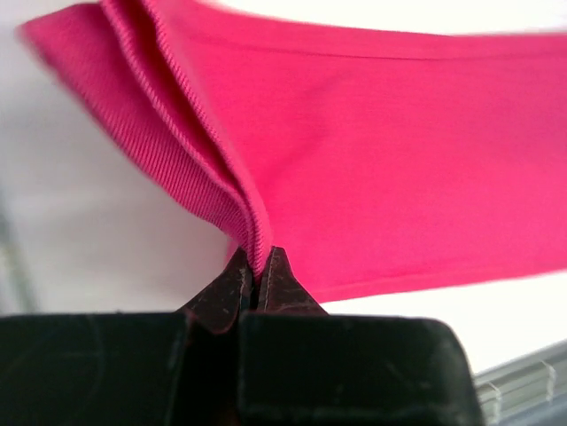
Checking: how far is the trousers at <399, 160> from my camera right now?
Approximately 284 mm.
For the log: distance between the trousers at <399, 160> and the surface at <554, 235>?
About 222 mm apart.
Let me check the distance from the surface at <87, 200> to the surface at <68, 68>.
84 mm or so.
Distance of the surface at <68, 68> from the lens?
189 mm, roughly.
What's the spatial distance between the surface at <371, 114> and the surface at <420, 272>?
It's about 153 mm.
